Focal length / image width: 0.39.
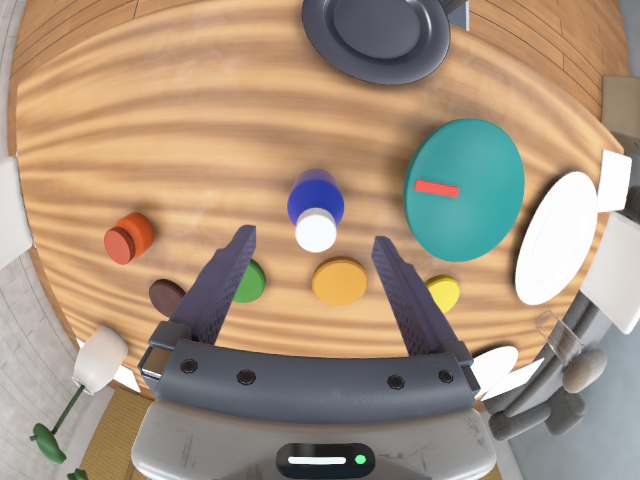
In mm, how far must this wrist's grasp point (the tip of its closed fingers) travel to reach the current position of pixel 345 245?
151

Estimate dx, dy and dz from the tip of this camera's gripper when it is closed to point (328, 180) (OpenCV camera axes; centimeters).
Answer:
(1.1, -5.4, 4.9)

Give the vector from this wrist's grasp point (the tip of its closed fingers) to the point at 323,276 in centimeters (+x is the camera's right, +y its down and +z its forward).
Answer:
(0.8, 4.6, 15.0)

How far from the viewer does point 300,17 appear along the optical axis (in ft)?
0.640

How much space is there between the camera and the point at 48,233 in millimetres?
293

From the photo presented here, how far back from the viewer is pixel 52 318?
1394 millimetres

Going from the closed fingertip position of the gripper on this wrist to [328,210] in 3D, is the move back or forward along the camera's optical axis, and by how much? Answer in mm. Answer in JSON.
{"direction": "forward", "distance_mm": 21}

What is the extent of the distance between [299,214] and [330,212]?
2.4cm

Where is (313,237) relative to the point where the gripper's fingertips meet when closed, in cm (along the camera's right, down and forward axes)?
(-0.1, -0.3, -0.2)

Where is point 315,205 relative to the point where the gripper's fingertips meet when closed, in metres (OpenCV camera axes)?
(0.000, -0.027, 0.018)

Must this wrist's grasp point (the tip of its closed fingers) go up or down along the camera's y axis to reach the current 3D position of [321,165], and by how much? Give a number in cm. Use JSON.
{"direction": "up", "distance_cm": 8.6}

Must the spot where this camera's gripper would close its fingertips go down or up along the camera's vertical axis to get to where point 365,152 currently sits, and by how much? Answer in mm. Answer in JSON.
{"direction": "up", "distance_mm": 100}

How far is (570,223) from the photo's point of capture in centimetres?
30.0

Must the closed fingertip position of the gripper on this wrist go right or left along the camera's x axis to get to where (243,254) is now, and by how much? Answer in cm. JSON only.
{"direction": "left", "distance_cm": 3.9}

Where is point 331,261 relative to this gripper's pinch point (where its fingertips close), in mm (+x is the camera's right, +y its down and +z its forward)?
(18, 26, 144)

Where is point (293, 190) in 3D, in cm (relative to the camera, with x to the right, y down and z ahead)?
(-2.3, -4.3, 21.0)

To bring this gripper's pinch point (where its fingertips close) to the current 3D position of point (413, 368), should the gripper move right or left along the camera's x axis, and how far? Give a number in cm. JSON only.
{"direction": "right", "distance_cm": 2.8}

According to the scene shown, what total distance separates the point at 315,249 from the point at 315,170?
0.115 m

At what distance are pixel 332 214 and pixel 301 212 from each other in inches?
1.09

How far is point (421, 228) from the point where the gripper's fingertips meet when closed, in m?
0.151
